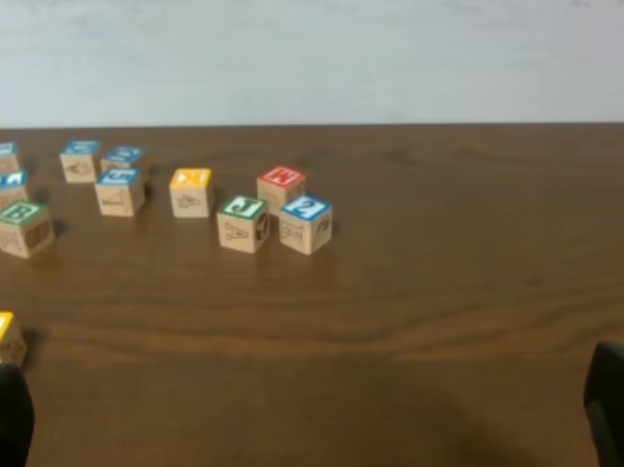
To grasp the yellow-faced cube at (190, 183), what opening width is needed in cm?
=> 3.4 centimetres
